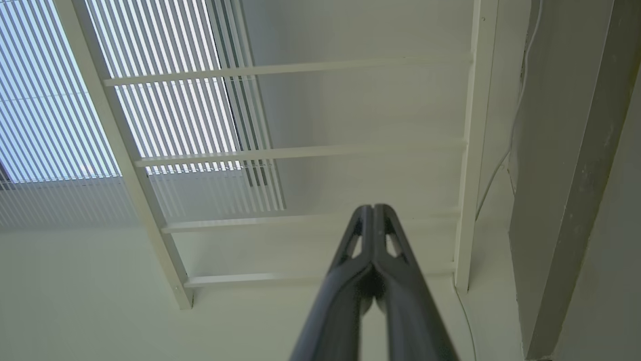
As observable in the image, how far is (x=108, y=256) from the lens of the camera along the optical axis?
1.188 m

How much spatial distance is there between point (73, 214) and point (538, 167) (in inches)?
59.64

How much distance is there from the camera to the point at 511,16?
2.634 feet

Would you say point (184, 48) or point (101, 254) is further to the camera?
point (101, 254)

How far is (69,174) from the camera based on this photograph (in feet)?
4.141

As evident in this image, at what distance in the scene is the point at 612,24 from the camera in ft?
1.581

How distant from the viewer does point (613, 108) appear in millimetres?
535

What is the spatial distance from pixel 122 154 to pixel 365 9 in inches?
27.61

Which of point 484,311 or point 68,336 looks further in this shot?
point 68,336

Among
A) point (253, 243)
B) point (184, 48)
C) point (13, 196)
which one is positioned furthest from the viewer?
point (13, 196)

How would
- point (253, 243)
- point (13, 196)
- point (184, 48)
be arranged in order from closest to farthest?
point (184, 48) < point (253, 243) < point (13, 196)

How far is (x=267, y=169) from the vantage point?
1077mm

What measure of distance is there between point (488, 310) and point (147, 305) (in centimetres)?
104.7

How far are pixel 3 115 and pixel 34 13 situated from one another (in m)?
0.384

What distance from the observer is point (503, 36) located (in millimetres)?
827

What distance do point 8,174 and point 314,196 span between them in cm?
111.0

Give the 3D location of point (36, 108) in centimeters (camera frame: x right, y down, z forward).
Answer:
(-91.3, -23.2, 116.1)

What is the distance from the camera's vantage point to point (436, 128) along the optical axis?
0.983 m

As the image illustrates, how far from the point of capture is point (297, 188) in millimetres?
1114

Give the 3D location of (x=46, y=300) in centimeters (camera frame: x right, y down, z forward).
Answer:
(-89.7, 39.5, 116.3)

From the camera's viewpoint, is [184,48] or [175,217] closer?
[184,48]

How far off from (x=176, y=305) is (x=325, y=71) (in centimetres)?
84.6

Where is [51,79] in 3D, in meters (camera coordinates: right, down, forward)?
(-0.825, -0.312, 1.109)
